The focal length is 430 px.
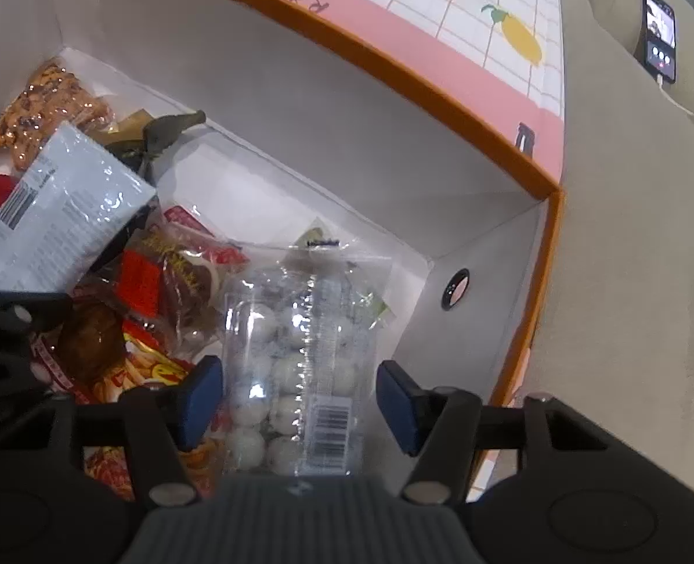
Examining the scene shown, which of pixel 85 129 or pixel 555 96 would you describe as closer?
pixel 85 129

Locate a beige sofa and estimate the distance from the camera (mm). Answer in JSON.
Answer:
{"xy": [655, 280], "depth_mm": 353}

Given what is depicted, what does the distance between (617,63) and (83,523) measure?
66.5cm

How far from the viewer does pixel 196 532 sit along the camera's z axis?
47 mm

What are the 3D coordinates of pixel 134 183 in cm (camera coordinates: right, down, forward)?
(-8.8, -4.1, 16.4)

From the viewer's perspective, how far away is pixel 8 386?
7.9 cm

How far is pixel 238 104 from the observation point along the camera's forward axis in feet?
0.689

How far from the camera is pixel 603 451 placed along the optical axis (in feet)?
0.221

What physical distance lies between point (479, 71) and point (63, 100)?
0.317m

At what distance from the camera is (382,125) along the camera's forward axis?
7.06 inches

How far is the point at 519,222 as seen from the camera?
18.1 centimetres

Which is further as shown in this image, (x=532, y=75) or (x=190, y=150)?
(x=532, y=75)

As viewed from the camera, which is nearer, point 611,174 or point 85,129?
point 85,129

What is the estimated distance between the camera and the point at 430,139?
173 mm

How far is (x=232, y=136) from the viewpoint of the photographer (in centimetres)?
23.8

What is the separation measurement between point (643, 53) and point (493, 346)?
0.644 metres

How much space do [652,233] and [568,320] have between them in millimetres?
174

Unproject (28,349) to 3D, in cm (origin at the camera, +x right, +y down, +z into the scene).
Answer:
(-9.6, 2.2, 10.5)

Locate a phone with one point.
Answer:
(658,37)
